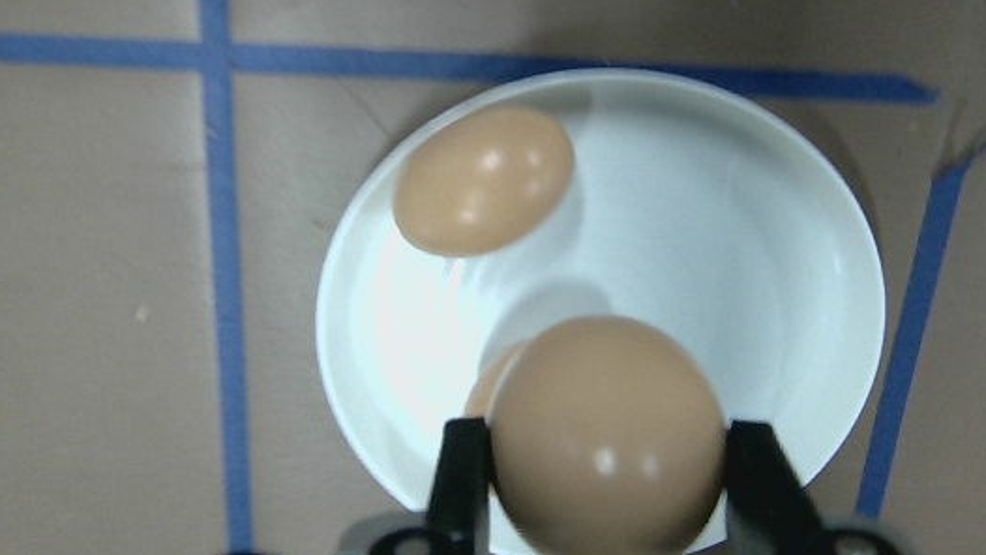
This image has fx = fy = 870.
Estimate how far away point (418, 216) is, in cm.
26.0
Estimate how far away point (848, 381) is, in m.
0.297
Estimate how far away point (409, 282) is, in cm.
29.5
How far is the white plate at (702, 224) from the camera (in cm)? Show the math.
Actual size ≈ 18.4 cm
Opposite edges: (317, 302), (878, 262)
Size in the image = √((878 − 317)² + (302 − 262)²) = 562 px
Distance = focal length × actual size / size in the image = 870 × 18.4 / 562 = 28.5 cm
